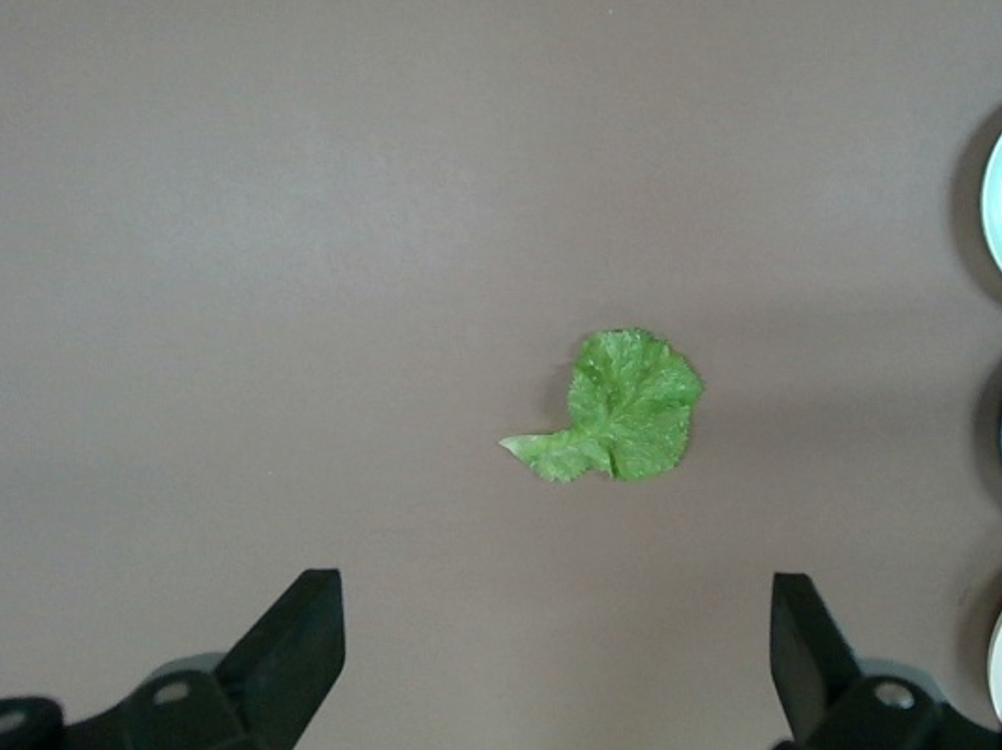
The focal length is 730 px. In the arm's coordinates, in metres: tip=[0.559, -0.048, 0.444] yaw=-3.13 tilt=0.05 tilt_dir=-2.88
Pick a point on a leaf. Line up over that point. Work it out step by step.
Leaf: pixel (631, 396)
Where the gripper would land: (567, 373)
Error right in the image ~ 0.052 m
Error up in the image ~ -0.020 m
Image right, in the arm's axes = (cos(yaw), sin(yaw)) = (cos(-3.13), sin(-3.13)) = (-1.000, -0.012)
Image up, in the arm's axes = (-sin(yaw), cos(yaw)) = (0.012, -1.000)
Move = error right * image right + error up * image up = 0.052 * (-1.000, -0.012) + (-0.020) * (0.012, -1.000) = (-0.052, 0.019) m
Goal = tip + move = (0.559, -0.048) + (-0.052, 0.019) = (0.507, -0.029) m
Distance to move = sqrt((-0.052)**2 + 0.019**2) = 0.055 m
Lined up already (within 0.02 m)? 0.055 >= 0.02, so no
